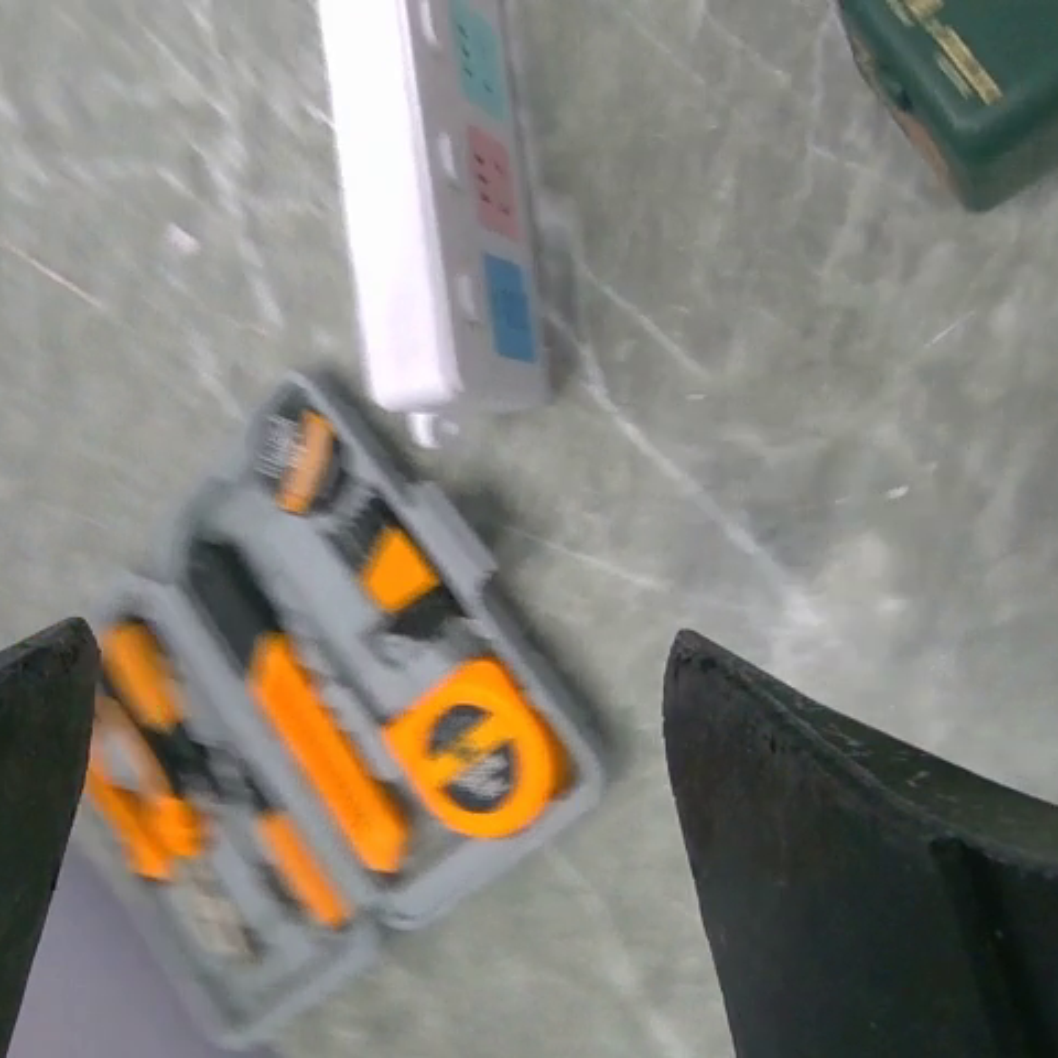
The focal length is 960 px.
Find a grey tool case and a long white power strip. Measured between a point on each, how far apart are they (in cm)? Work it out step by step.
Grey tool case: at (378, 655), depth ≈ 37.7 cm
Long white power strip: at (417, 54), depth ≈ 27.6 cm
Gap in the image plane ≈ 18.9 cm
Depth gap = 37.7 - 27.6 = 10.1 cm
Distance = sqrt(gap in the image plane^2 + depth gap^2) = sqrt(18.9^2 + 10.1^2) = 21.4 cm
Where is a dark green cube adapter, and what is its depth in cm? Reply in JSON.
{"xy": [1008, 78], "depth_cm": 19.4}
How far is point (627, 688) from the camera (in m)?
0.34
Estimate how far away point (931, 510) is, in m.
0.28
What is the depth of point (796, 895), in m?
0.10
